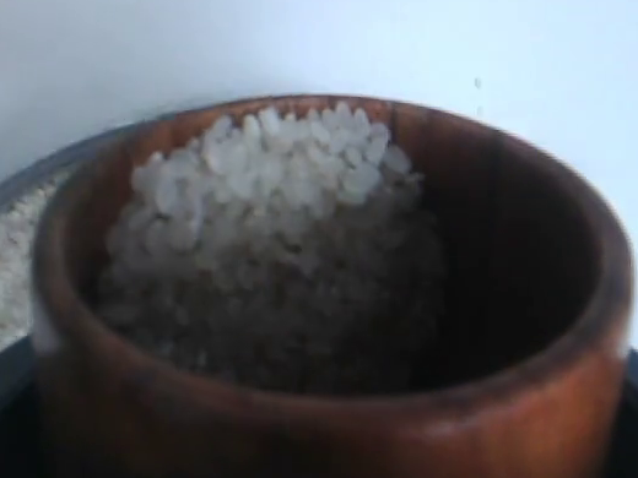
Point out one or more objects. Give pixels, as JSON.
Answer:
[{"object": "reddish-brown cup", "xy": [324, 438]}]

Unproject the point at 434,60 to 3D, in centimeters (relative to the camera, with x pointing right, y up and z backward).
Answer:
(5.4, 8.3, -27.7)

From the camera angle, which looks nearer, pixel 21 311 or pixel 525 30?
pixel 21 311

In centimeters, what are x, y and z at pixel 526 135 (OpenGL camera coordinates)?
(9.7, 4.8, -28.1)

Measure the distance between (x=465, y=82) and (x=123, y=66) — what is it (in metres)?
0.153

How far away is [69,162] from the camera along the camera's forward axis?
0.710 feet

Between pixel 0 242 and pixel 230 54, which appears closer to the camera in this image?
pixel 0 242

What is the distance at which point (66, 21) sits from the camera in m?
0.244

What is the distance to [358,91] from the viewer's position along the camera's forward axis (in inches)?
10.49

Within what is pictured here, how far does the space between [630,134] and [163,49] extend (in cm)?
22.1

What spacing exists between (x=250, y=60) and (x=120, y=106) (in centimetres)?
5.8

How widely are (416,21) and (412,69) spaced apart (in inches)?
0.96

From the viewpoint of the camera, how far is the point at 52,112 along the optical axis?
237 mm

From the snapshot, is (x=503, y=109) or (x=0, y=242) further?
(x=503, y=109)

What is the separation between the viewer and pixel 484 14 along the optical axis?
28.6 cm

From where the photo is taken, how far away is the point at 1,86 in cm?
23.5

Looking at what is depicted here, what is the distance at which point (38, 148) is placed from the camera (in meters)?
0.233

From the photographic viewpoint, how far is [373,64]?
270 mm
